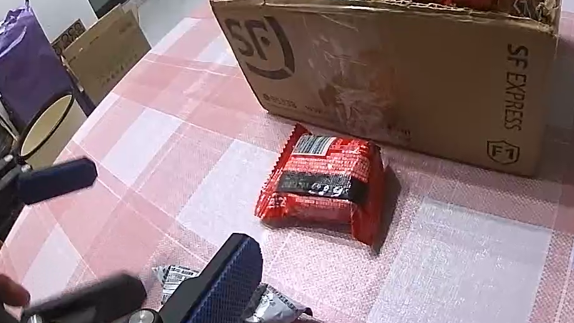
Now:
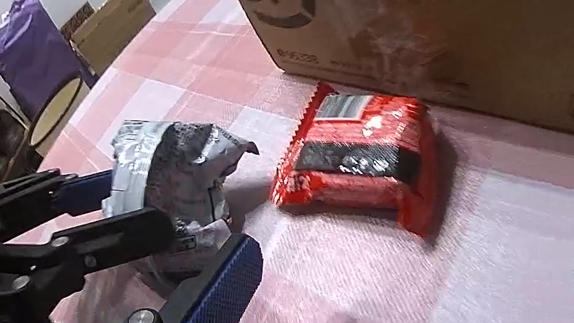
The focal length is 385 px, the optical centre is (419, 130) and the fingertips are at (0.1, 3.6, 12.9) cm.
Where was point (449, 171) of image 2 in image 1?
[394, 197]
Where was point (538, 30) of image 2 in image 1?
[456, 94]
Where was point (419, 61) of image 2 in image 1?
[372, 112]
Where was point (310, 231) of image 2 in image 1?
[285, 240]
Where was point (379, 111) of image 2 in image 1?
[339, 150]
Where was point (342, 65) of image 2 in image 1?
[314, 110]
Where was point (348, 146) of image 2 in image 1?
[316, 175]
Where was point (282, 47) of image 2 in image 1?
[267, 93]
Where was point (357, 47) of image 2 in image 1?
[326, 98]
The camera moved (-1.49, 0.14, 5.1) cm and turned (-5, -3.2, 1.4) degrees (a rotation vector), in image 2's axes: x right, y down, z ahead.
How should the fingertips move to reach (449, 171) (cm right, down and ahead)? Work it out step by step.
Same point in image 1: (394, 197)
Lens distortion: small
Corrected for the turn = (394, 197) rotated by (5, 3.2, -1.4) degrees = (417, 163)
Disparity in x = 417 - 449 = -32 px
Pixels from centre = 417 - 419 = -2 px
Depth = (focal length * move right - pixels from centre * move ahead) / disparity = (385 * (-1.49) - (-2) * 5.1) / (-32) = (-573.65 - (-10.2)) / (-32) = -563.45 / (-32) = 17.6 cm
Right of the camera = (x - centre x) * depth / focal length = (449 - 419) * 17.6 / 385 = 1.4 cm
Down from the camera = (y - centre y) * depth / focal length = (171 - 130) * 17.6 / 385 = 1.9 cm
From the fingertips = (right, down, depth) - fingertips = (1.4, 1.9, 17.6) - (0.1, 3.6, 12.9) = (1.3, -1.7, 4.7) cm
Between the fingers? no
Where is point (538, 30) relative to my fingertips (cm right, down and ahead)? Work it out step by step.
Same point in image 1: (456, 94)
Lens distortion: too large to triangulate
Estimated depth: about 12.9 cm
Right of the camera: about 4.3 cm
Down from the camera: about -3.5 cm
From the fingertips = (right, down, depth) - fingertips = (4.3, -3.5, 12.9) - (0.1, 3.6, 12.9) = (4.2, -7.1, 0.0) cm
Between the fingers? no
